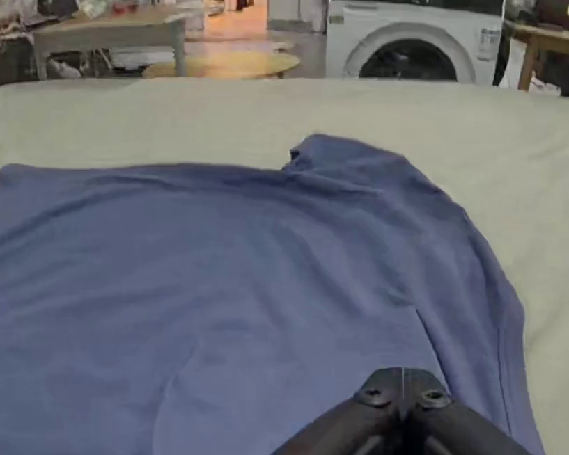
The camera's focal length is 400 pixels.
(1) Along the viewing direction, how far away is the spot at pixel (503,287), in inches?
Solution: Approx. 11.0 in.
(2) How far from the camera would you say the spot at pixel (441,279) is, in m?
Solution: Approx. 0.307 m.
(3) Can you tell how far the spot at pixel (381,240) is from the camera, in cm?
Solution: Approx. 35.6 cm.
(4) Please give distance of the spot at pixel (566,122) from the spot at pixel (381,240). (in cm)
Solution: Approx. 64.0 cm.
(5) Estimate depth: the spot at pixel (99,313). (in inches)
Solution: Approx. 12.5 in.
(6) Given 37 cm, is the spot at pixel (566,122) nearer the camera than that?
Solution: Nope.
